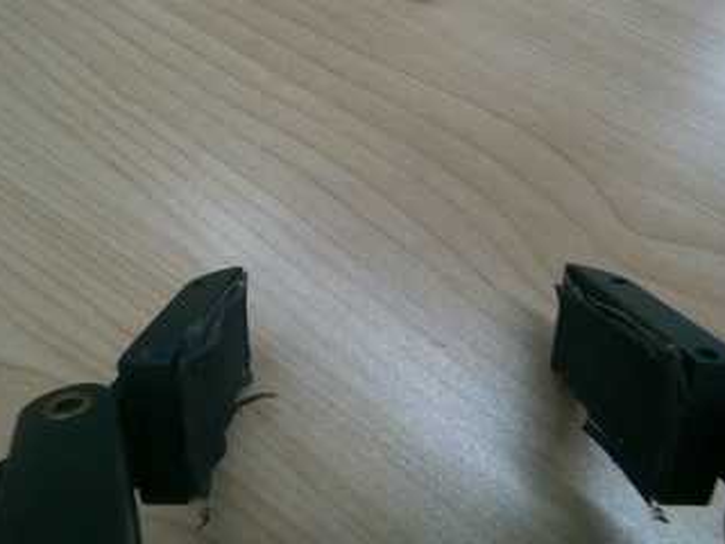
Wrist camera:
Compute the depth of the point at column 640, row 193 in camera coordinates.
127 millimetres.

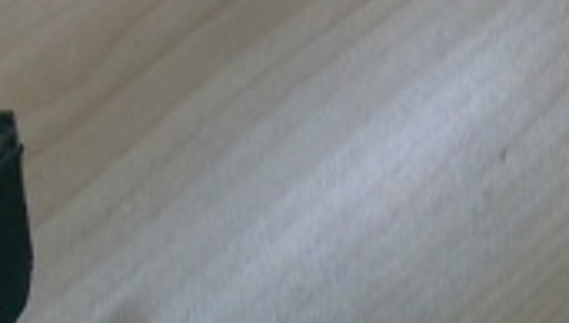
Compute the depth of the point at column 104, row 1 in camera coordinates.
162 millimetres.

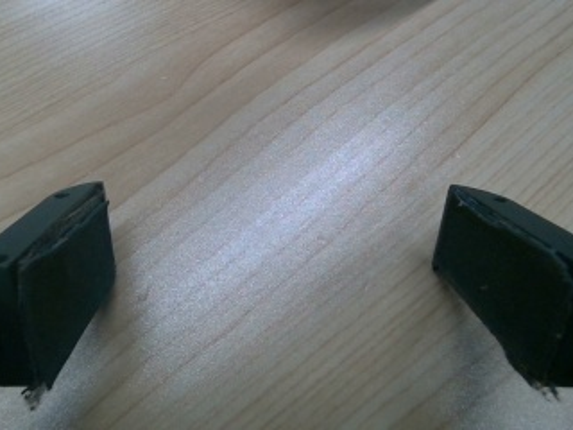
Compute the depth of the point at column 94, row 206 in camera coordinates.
80 millimetres.

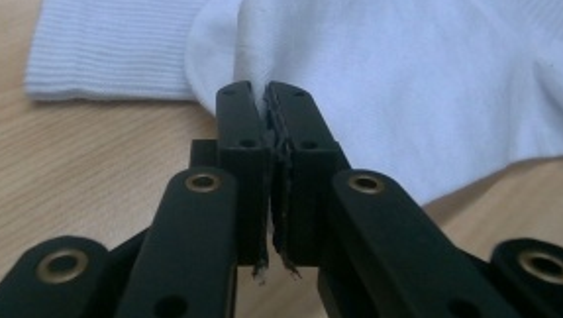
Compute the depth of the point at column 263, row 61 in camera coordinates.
135 millimetres.

